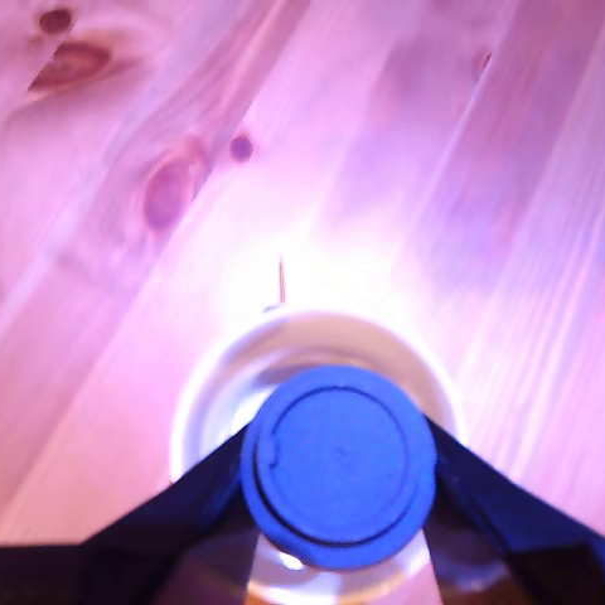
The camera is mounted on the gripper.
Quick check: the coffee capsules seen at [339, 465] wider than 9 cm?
no
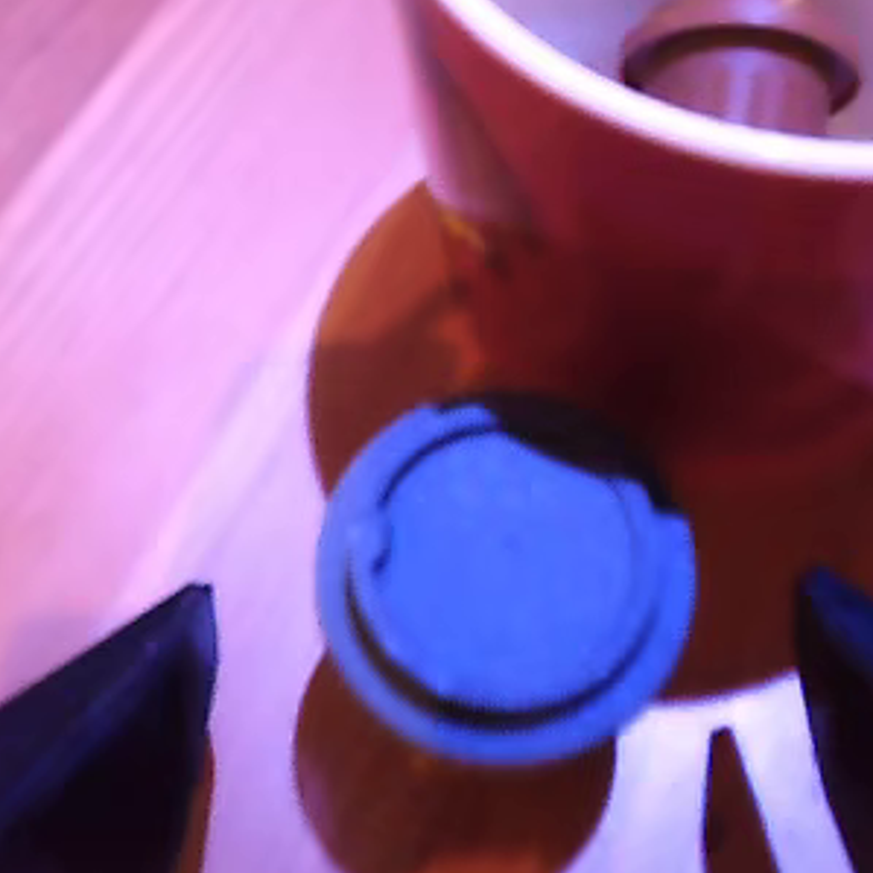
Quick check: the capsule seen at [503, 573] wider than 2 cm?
yes
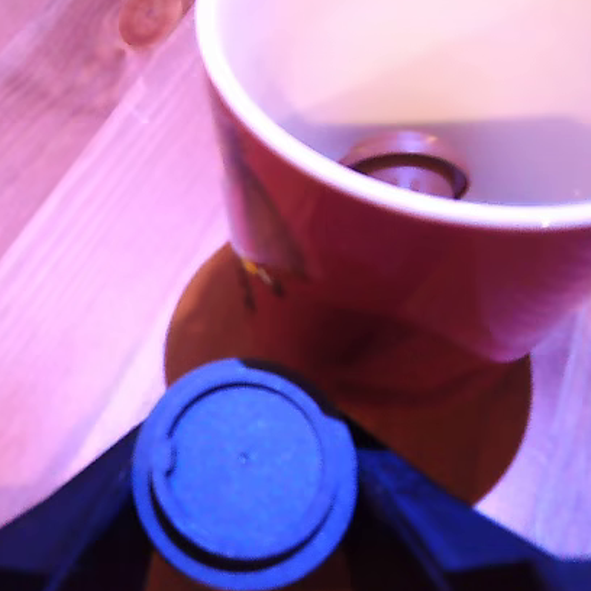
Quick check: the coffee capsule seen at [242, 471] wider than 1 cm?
yes
